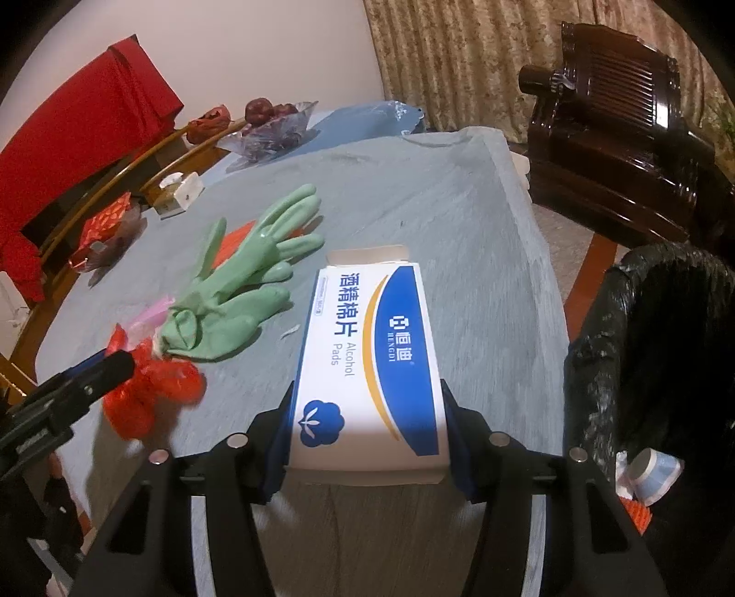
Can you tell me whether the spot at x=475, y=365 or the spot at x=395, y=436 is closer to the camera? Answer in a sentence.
Comparing the spot at x=475, y=365 and the spot at x=395, y=436, the smaller distance from the camera belongs to the spot at x=395, y=436.
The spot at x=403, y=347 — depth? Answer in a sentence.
Seen from the camera, the spot at x=403, y=347 lies at a depth of 109 millimeters.
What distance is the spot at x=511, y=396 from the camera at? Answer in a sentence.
Along the camera's viewing axis, the spot at x=511, y=396 is 125 millimeters out.
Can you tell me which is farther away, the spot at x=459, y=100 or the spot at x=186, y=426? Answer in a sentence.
Checking the spot at x=459, y=100 against the spot at x=186, y=426, the farther from the camera turns out to be the spot at x=459, y=100.
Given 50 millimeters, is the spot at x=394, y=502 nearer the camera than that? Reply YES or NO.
NO.
